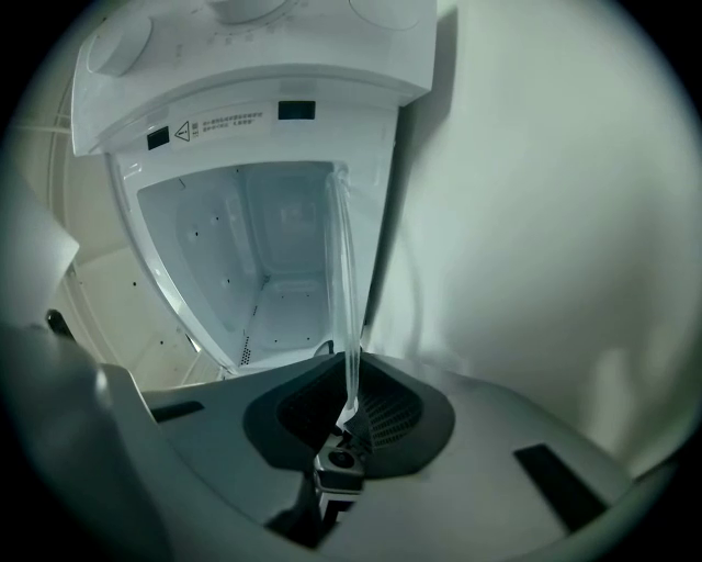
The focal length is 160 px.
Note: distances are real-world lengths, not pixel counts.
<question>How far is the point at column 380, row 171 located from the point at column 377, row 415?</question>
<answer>Close to 157 mm.</answer>
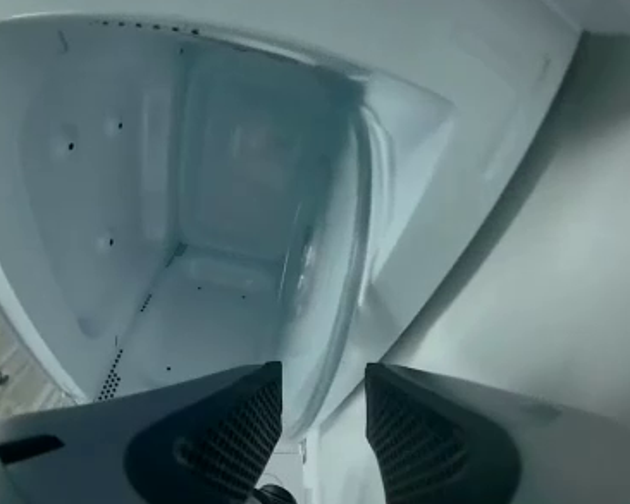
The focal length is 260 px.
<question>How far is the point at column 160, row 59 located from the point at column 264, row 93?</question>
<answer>Close to 110 mm.</answer>
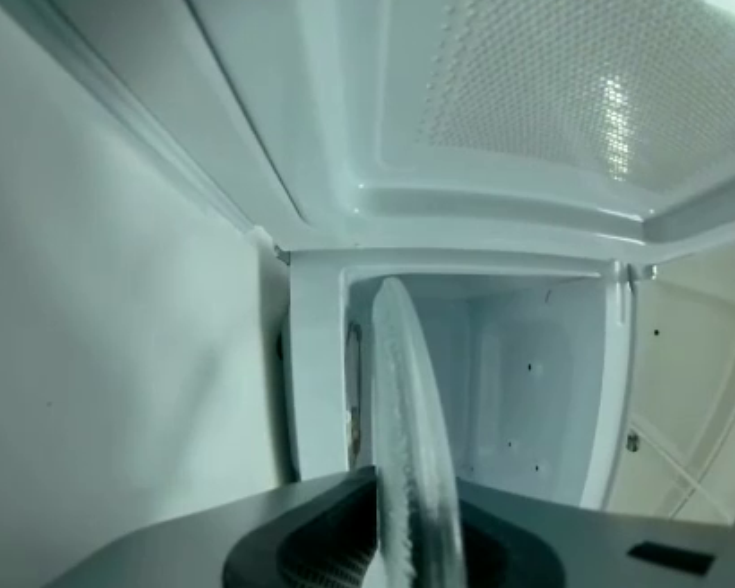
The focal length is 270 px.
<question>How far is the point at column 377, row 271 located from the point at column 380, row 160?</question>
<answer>Close to 76 mm.</answer>
